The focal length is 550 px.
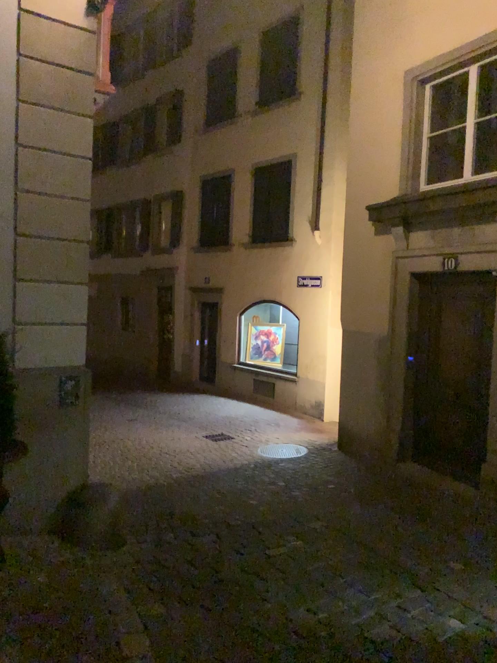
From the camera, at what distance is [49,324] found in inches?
160

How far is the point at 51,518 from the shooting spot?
4105 mm

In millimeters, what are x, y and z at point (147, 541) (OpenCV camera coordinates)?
(-776, 1685, 4277)

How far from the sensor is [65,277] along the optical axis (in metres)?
4.16

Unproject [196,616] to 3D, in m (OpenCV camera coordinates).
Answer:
(-0.29, 1.69, 3.18)

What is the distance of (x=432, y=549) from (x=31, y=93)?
445 centimetres

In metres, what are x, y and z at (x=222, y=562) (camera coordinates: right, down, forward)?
(-0.18, 1.70, 3.94)

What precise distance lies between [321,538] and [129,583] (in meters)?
1.58

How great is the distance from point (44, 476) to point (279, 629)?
200cm

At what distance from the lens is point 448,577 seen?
3.75 m

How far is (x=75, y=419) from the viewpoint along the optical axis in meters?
4.27

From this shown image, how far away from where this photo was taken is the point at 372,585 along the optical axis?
3.62m

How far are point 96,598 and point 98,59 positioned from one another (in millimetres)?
3750

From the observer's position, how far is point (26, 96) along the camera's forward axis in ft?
12.7

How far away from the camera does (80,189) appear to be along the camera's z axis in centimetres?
416

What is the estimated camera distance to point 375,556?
13.3ft
